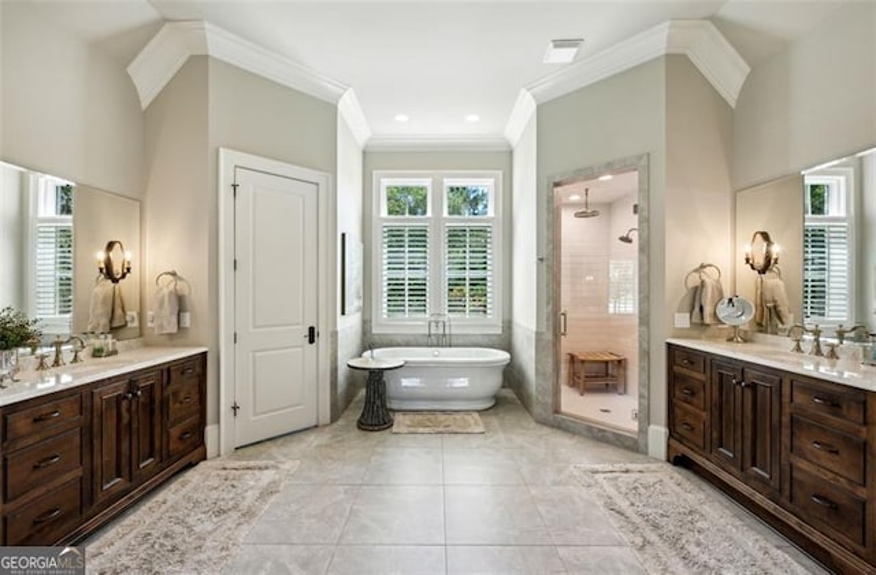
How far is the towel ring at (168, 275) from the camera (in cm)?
326.2
